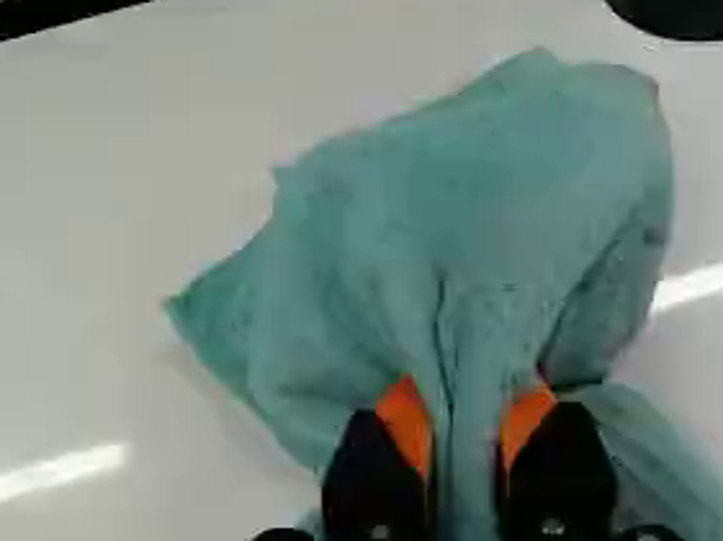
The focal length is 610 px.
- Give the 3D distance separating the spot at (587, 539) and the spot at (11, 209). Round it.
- 0.28 metres
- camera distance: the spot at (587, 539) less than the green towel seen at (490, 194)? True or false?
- true
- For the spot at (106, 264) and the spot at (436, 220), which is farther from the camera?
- the spot at (106, 264)
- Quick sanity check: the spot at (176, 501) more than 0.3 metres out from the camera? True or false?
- false
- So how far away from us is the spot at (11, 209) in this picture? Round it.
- 0.30 metres
